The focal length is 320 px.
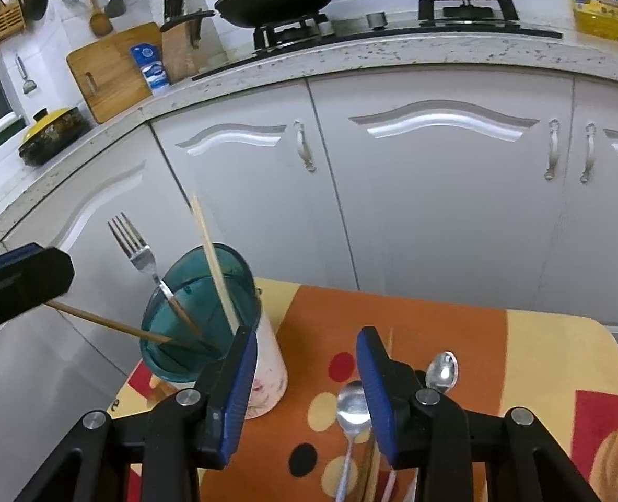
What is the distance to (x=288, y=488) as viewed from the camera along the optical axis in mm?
233

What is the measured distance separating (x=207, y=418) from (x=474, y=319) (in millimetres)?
322

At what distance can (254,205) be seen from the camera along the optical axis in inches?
30.39

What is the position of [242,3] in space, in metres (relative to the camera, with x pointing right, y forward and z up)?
(-0.149, 0.567, 0.570)

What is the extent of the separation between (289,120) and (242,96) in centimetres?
10.7

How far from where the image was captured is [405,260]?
0.697m

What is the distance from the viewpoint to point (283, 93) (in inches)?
20.88

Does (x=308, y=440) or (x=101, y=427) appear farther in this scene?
(x=308, y=440)

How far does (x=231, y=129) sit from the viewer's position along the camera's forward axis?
0.636 m

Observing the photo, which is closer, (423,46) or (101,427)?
(101,427)

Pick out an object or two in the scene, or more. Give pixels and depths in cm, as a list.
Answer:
- dark chopstick [111,325]: 22.5 cm
- fork [137,255]: 27.3 cm

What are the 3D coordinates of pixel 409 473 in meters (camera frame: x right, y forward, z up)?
(0.087, 0.218, -0.189)

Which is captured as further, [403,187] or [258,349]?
[403,187]

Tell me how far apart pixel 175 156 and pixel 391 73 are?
1.881 ft

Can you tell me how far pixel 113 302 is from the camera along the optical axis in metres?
0.670

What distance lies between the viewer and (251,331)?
0.115 metres

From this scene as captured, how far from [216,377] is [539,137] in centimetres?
54.2

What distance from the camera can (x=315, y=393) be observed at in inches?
12.05
